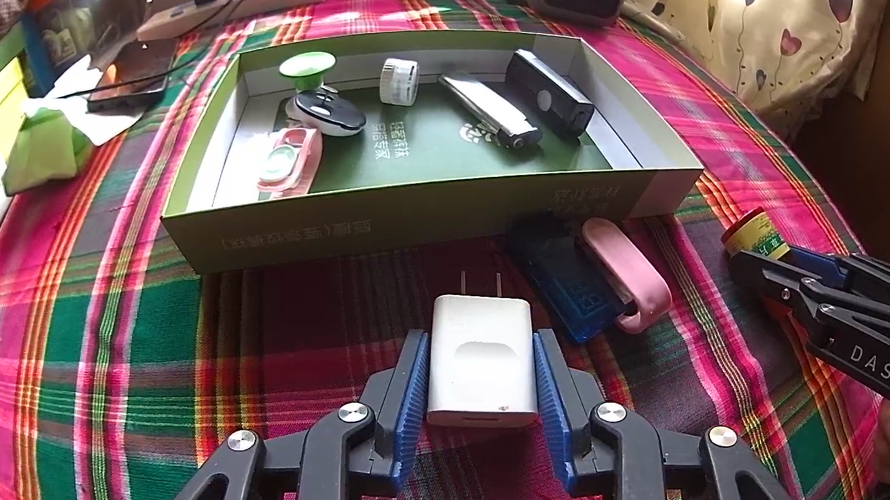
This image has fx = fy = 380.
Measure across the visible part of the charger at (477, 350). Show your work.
Physical span: about 3.1 cm
Edge pixels: (431, 349), (533, 352)
Apparent span = sqrt((533 - 431)^2 + (352 - 349)^2) = 102 px
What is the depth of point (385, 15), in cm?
32.5
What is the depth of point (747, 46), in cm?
43.4
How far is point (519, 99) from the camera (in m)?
0.23
